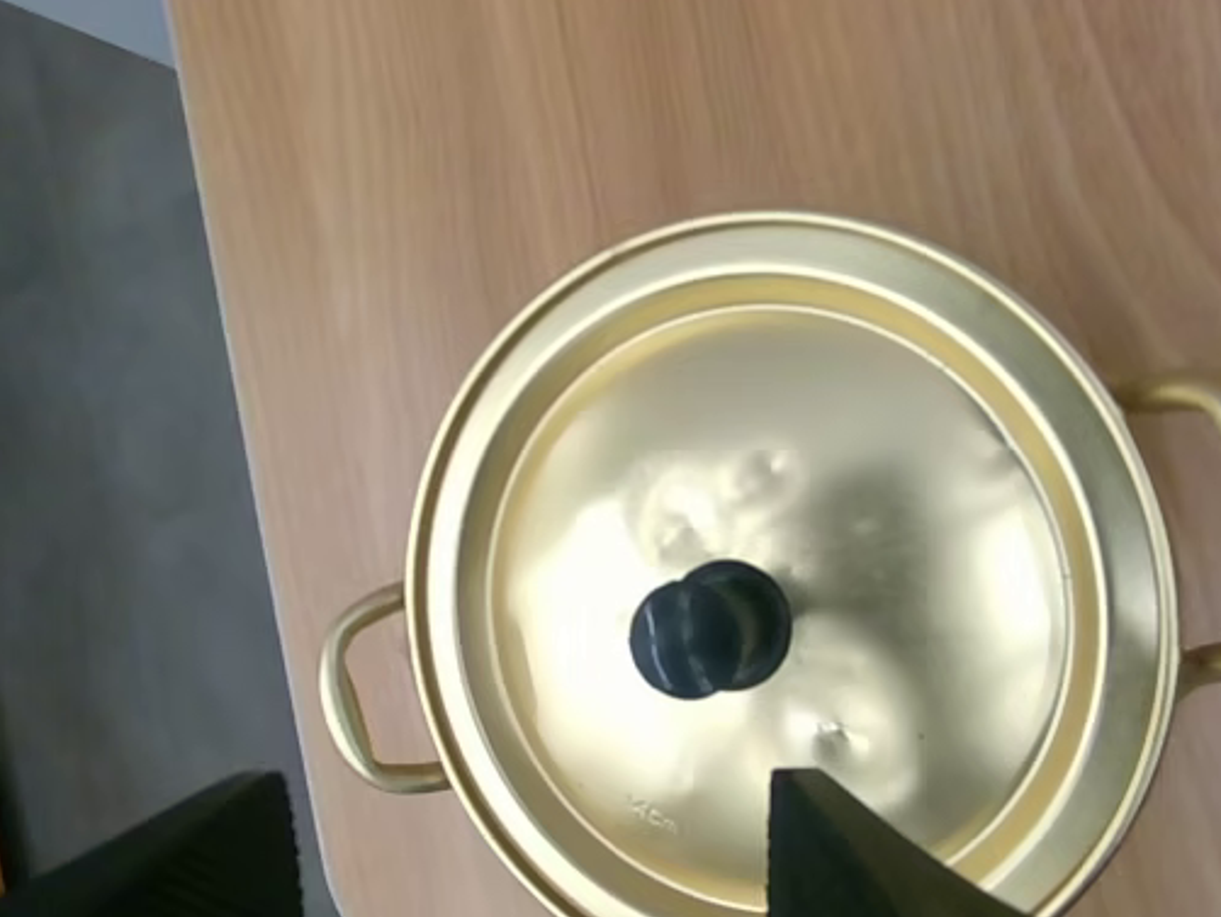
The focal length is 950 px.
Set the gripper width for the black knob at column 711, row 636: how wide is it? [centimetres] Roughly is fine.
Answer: approx. 3cm
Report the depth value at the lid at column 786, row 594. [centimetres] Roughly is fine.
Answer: approx. 20cm
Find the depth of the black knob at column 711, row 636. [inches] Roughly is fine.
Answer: approx. 7in
